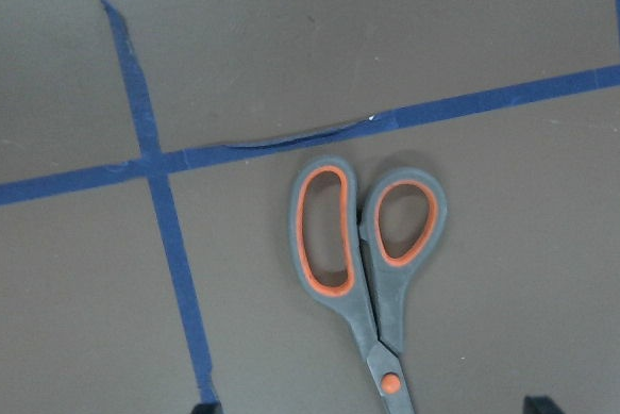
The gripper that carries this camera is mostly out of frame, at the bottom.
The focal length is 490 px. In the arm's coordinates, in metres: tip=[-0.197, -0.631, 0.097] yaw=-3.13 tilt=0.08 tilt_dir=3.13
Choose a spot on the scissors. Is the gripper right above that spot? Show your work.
Scissors: pixel (363, 309)
Going straight down, the gripper lands at: (343, 324)
Gap right in the picture: about 0.010 m
Gap up in the picture: about 0.008 m
Picture right, in the arm's axes = (cos(yaw), sin(yaw)) = (cos(-3.13), sin(-3.13)) = (-1.000, -0.012)
Picture up, in the arm's axes = (-sin(yaw), cos(yaw)) = (0.012, -1.000)
Move = gap right * picture right + gap up * picture up = 0.010 * (-1.000, -0.012) + 0.008 * (0.012, -1.000) = (-0.010, -0.008) m
New position = tip + move = (-0.197, -0.631) + (-0.010, -0.008) = (-0.207, -0.639) m
Distance to move = sqrt((-0.010)^2 + (-0.008)^2) = 0.013 m
Lined up (within 0.02 m)? 0.013 < 0.02, so yes
